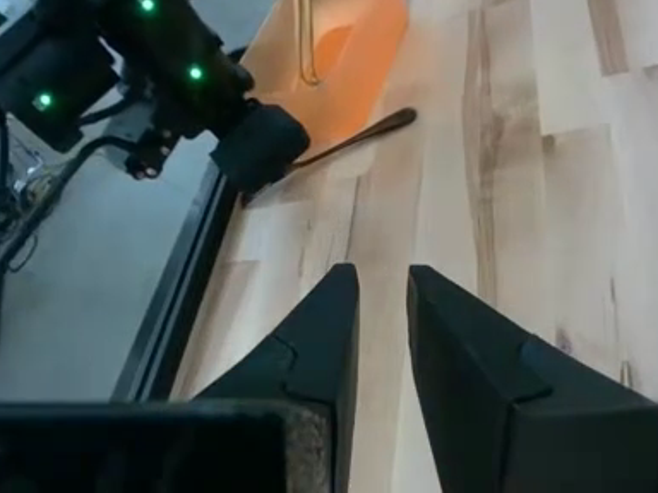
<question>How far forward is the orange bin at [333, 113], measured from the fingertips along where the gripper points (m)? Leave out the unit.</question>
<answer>0.375</answer>
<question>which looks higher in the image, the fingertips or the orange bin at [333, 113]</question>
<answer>the orange bin at [333, 113]</answer>
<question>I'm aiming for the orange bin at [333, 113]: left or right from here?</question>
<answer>left</answer>
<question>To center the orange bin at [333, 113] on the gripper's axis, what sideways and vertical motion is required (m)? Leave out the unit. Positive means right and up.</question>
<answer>-0.011, -0.046</answer>
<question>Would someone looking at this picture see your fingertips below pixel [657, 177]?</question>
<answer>yes</answer>
